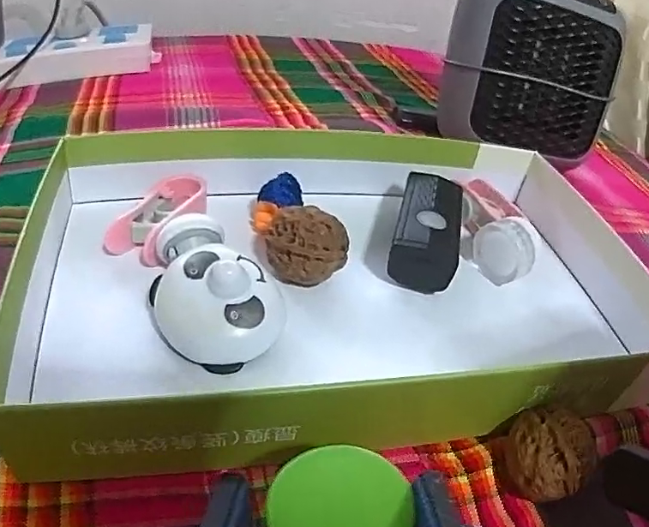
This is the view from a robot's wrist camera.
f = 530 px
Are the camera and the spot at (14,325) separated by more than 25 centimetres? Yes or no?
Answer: no
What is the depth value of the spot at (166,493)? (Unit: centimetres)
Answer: The spot at (166,493) sits about 12.9 centimetres away.
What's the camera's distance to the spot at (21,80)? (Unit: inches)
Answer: Looks like 13.9 inches.
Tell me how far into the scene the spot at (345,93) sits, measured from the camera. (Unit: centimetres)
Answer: It's 39.6 centimetres away.
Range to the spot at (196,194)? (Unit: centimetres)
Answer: Roughly 21.4 centimetres from the viewpoint.
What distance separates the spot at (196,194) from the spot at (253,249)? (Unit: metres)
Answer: 0.033 metres
